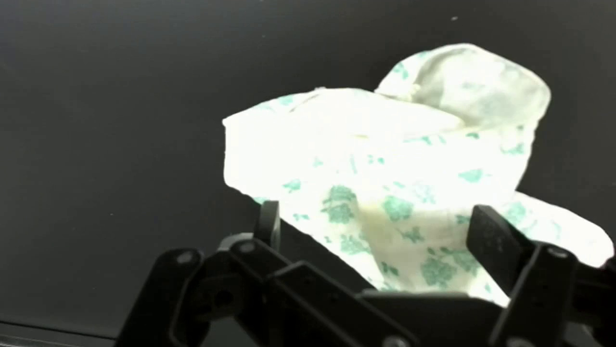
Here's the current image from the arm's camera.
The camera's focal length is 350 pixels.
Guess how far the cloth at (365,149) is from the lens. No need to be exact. 17 cm
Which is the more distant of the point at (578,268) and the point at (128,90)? The point at (128,90)
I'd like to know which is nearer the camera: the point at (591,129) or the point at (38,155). The point at (591,129)
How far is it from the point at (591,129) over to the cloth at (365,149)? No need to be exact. 11 cm
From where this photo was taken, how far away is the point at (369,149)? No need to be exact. 17 cm
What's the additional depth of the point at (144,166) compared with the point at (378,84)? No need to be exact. 5 cm
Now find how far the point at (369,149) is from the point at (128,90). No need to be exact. 14 cm
